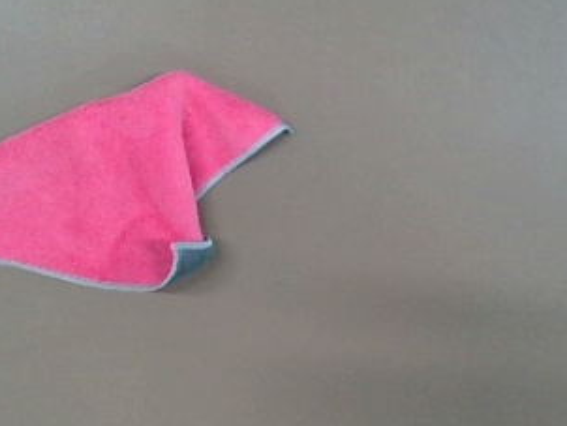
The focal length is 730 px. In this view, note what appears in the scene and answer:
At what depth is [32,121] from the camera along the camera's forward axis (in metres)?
0.56

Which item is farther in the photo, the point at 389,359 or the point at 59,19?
the point at 389,359

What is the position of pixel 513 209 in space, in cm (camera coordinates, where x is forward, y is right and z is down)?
(60.1, 18.8, -0.3)

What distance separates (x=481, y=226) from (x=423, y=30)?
165 millimetres

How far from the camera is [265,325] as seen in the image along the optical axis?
1.960 ft

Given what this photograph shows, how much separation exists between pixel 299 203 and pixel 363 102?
95 millimetres

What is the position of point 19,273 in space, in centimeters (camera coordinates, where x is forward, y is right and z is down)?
(57.4, -21.1, 4.8)

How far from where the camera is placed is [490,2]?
0.57m

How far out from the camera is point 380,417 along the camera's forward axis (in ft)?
2.03

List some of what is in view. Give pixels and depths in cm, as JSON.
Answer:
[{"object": "pink-red towel", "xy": [102, 196], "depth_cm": 56.2}]

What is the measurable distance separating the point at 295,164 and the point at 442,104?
0.414 ft

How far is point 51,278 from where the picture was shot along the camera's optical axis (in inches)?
22.69

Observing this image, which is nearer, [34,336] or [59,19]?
[59,19]

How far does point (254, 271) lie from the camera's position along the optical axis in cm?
59.0

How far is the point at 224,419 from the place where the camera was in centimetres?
60.7

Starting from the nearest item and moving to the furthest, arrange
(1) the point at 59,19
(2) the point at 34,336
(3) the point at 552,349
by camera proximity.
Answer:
(1) the point at 59,19 → (2) the point at 34,336 → (3) the point at 552,349

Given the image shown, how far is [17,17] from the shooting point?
0.54 metres

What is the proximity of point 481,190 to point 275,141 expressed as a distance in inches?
6.81
